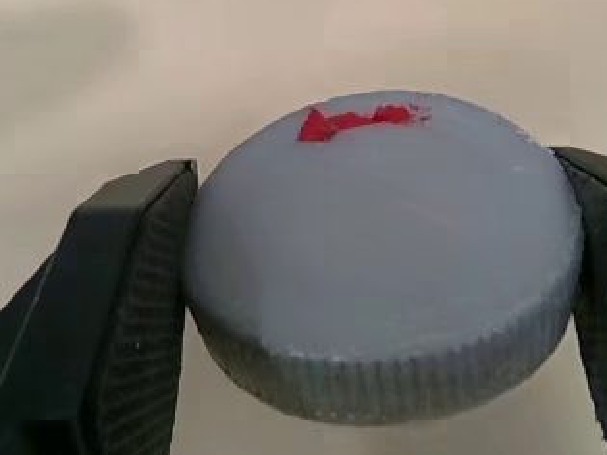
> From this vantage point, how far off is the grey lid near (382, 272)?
It's roughly 3.1 in from the lens.
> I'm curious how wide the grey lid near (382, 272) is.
Around 1.7 in, I'd say.
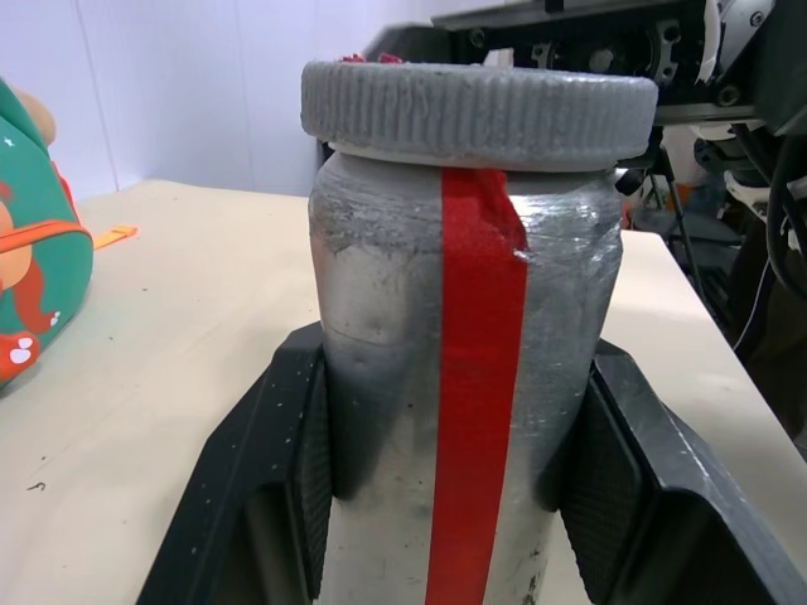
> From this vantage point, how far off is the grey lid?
It's roughly 2.3 in from the lens.
